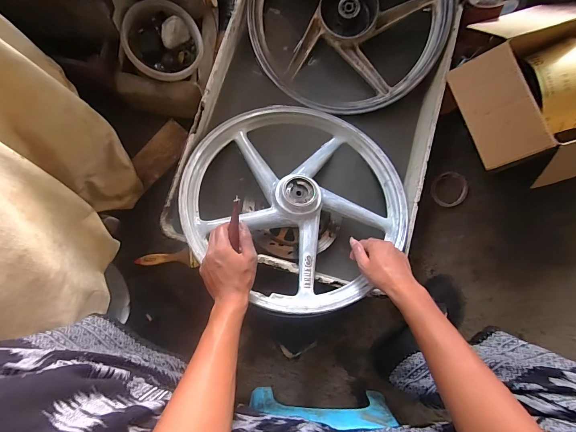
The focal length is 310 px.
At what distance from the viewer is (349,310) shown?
2.347ft

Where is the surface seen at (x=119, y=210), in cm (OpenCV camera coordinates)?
(-35.3, -1.2, 64.5)

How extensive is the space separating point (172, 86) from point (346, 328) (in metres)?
0.653

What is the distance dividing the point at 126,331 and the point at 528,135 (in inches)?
31.33

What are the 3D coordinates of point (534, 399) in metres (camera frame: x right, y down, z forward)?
(0.328, 0.245, 0.410)

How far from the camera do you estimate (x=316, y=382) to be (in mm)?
671

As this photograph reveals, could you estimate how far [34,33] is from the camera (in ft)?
1.744

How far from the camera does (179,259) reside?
694mm

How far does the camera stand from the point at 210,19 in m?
0.681

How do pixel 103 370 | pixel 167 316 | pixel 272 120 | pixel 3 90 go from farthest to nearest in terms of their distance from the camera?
pixel 272 120, pixel 167 316, pixel 3 90, pixel 103 370

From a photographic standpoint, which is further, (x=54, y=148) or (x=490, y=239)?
(x=490, y=239)

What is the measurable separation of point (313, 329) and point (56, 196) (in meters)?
0.548

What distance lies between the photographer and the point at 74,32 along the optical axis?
1.856 ft

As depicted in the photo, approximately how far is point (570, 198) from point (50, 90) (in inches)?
43.13

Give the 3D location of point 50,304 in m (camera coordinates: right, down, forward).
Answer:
(-0.317, 0.118, 0.409)

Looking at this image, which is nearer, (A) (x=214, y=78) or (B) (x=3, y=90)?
(B) (x=3, y=90)

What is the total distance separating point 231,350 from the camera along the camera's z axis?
40.8 centimetres

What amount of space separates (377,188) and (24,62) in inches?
24.37

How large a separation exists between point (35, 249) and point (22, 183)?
0.308ft

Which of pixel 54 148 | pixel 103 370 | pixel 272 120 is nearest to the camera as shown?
pixel 103 370

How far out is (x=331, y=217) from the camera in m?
0.674

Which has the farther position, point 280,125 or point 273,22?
point 273,22

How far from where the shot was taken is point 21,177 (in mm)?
411
